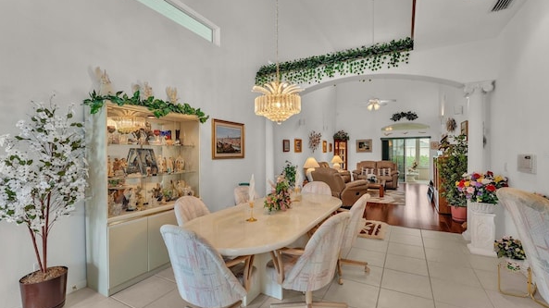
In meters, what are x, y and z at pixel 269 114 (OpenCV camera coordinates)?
(-0.06, -0.53, 3.14)

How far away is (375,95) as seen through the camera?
1094 centimetres

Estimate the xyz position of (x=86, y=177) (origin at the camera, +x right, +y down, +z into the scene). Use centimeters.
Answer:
(-193, 24, 245)

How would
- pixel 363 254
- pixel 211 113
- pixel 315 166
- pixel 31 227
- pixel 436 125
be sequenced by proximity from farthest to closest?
pixel 436 125 → pixel 315 166 → pixel 211 113 → pixel 363 254 → pixel 31 227

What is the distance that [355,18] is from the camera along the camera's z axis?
6365 millimetres

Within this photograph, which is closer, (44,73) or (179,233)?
(179,233)

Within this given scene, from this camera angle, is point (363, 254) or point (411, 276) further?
point (363, 254)

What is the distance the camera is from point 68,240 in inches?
95.2

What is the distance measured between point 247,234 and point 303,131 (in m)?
6.75

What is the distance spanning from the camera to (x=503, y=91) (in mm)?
3304

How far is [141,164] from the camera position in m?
2.95

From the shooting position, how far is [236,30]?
4719 millimetres

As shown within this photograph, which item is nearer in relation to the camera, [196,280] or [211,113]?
[196,280]

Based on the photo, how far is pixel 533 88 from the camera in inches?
100

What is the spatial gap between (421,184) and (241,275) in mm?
10828

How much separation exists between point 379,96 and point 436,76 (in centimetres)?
763

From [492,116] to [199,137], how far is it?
4.50m

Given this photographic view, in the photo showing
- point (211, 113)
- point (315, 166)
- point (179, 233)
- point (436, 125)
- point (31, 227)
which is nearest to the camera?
point (179, 233)

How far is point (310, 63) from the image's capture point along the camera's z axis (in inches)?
174

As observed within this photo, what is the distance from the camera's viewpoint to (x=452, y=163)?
15.5 feet

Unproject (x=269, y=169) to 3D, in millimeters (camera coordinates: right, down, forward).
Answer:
(-108, 369, 5525)

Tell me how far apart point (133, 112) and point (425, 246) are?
14.3 ft

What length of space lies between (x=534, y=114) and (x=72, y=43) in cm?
492
